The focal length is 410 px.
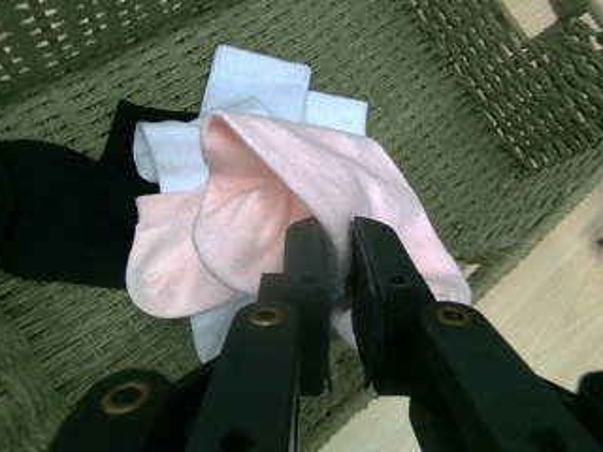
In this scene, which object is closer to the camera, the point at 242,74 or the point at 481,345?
the point at 481,345

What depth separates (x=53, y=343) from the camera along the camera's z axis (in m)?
0.235

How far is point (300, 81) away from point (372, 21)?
99 mm

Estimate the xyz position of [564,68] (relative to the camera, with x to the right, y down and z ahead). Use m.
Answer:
(0.179, -0.107, 0.278)

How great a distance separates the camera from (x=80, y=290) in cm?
24.4

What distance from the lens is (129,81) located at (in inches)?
10.78

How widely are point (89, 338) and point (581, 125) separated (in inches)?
13.93

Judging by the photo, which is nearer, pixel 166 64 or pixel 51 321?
pixel 51 321

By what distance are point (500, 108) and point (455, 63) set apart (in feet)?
0.178

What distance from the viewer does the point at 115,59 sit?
27.4cm

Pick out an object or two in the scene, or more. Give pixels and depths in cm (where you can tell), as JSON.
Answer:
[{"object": "basket", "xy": [511, 142], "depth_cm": 34.1}, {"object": "pink sock", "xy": [313, 189]}, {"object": "white sock", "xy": [260, 85], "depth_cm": 28.6}, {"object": "black sock", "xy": [49, 221], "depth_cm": 23.5}]

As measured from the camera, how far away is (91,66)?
0.269 meters

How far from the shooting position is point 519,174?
0.348 m

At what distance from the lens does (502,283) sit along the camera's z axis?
33.2 cm

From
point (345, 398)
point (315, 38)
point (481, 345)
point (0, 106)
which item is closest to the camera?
point (481, 345)

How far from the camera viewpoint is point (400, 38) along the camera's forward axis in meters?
0.341

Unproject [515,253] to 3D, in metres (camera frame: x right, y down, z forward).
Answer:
(0.103, 0.013, 0.197)

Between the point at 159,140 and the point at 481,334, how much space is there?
8.46 inches
